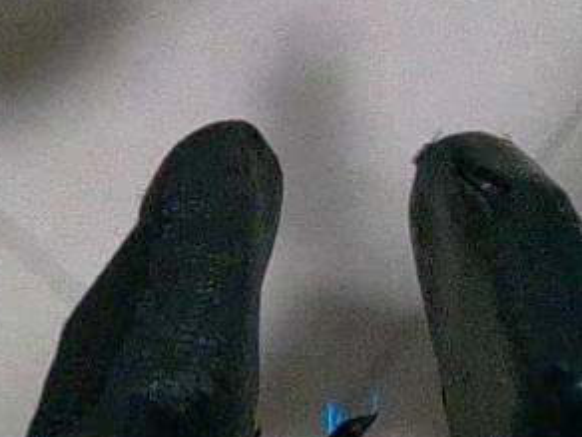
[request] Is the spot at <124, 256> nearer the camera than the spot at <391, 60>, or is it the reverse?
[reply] spot at <124, 256>
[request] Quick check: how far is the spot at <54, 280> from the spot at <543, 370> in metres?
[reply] 0.614
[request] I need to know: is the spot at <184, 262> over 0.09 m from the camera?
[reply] No.
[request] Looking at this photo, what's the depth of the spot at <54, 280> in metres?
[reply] 0.641
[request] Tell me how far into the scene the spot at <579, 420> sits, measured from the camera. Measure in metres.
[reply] 0.063
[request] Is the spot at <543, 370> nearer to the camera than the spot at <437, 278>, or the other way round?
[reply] spot at <543, 370>
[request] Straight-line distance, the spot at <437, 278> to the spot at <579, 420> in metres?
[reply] 0.030
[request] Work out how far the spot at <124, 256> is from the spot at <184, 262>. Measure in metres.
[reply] 0.006
